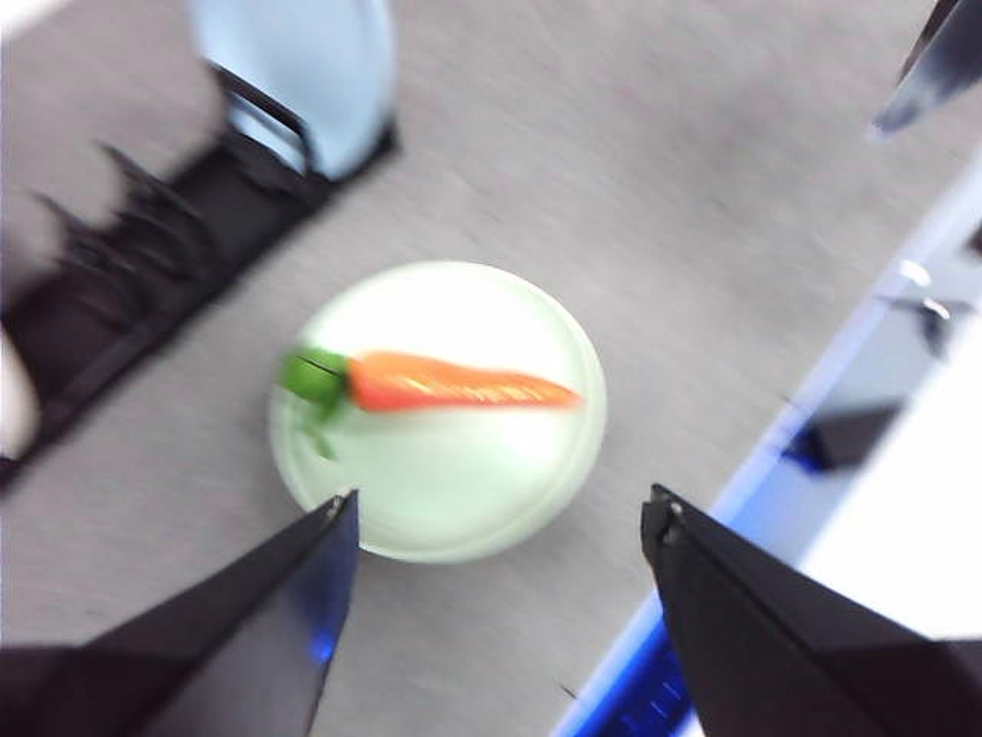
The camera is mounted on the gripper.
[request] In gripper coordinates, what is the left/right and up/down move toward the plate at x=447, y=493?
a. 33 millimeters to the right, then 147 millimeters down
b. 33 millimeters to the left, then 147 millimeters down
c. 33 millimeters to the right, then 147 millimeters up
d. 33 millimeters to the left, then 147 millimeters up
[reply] b. 33 millimeters to the left, then 147 millimeters down
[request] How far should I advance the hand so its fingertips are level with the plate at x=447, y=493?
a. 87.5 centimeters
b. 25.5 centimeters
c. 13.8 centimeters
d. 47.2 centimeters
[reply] b. 25.5 centimeters
